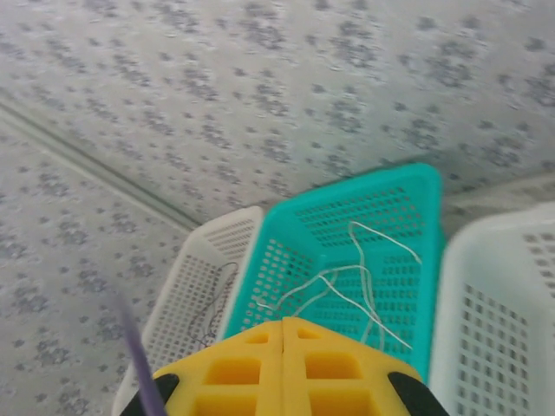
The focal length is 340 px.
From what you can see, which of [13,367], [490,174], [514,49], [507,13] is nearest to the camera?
[507,13]

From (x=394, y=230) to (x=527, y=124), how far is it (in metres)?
0.17

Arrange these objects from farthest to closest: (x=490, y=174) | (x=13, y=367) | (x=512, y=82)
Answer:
(x=13, y=367) > (x=490, y=174) > (x=512, y=82)

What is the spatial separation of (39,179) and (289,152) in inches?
16.50

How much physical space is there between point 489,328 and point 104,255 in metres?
0.58

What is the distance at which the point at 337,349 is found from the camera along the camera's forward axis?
7.2cm

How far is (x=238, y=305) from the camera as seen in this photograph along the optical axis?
0.44 m

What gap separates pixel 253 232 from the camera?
1.618 feet

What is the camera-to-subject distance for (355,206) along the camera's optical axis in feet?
1.37

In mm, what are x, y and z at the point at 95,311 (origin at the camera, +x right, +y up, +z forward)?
(-308, -174, 565)

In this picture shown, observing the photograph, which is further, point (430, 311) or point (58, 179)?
point (58, 179)

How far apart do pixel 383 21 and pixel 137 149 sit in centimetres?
42.2

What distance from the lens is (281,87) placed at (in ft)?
1.20

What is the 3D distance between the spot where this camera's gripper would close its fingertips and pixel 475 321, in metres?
0.22

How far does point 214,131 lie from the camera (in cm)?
46.0

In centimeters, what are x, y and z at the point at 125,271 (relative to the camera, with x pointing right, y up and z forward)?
(-27.8, -11.5, 61.1)

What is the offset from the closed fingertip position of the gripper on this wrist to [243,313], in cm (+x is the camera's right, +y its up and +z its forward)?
(-4.7, -10.0, 34.3)

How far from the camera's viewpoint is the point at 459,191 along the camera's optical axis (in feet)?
1.41

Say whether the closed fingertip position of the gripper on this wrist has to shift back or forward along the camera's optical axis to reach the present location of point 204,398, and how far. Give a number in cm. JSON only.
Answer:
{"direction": "back", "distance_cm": 3.5}

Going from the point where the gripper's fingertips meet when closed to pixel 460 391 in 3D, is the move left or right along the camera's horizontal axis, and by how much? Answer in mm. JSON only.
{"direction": "right", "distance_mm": 124}

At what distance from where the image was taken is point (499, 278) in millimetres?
268

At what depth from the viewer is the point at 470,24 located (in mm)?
265

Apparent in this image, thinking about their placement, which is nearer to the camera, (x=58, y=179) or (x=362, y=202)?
(x=362, y=202)

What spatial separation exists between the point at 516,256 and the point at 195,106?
37.2 cm

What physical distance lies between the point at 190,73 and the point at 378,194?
0.835ft

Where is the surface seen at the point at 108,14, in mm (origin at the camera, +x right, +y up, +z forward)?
(-175, 200, 344)
